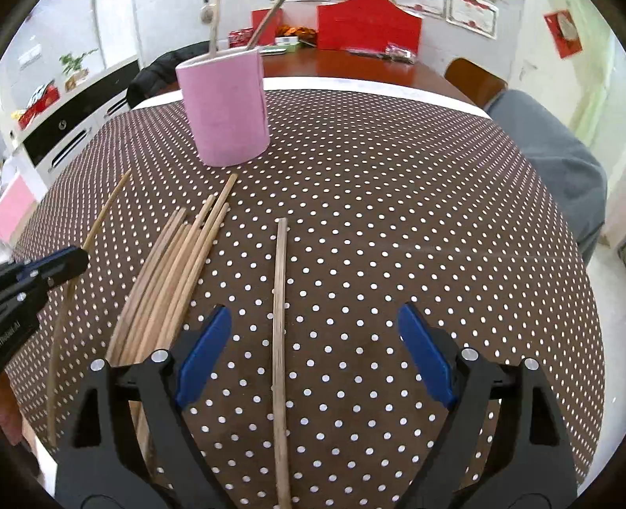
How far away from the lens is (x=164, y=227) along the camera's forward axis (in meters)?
0.173

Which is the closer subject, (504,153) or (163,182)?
(163,182)

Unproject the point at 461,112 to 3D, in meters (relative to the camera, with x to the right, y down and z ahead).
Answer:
(0.277, -0.259, 0.331)

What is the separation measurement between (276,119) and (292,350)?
0.900ft

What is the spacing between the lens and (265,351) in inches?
4.95

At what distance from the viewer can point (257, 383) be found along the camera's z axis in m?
0.115

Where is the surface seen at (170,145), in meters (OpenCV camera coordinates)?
(-0.188, -0.139, 0.256)

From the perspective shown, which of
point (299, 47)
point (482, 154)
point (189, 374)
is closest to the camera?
point (189, 374)

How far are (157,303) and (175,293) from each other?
0.015 m

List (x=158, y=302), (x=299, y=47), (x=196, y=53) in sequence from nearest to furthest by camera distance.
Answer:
1. (x=158, y=302)
2. (x=196, y=53)
3. (x=299, y=47)

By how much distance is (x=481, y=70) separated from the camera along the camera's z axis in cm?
52.1

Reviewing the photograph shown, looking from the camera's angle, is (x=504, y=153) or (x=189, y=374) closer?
(x=189, y=374)

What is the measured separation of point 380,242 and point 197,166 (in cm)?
19.7

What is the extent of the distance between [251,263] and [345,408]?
106 mm

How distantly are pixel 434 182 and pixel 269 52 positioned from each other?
82.8 cm

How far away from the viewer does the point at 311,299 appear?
144 mm

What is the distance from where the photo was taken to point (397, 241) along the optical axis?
0.167 m

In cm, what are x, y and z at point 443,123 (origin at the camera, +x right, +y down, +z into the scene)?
(19.8, -19.5, 29.0)

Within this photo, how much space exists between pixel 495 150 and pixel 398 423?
36.2cm

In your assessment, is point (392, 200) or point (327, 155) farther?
point (327, 155)

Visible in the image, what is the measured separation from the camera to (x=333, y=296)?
14.5cm

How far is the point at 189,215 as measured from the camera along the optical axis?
0.184 meters

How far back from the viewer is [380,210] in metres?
0.183
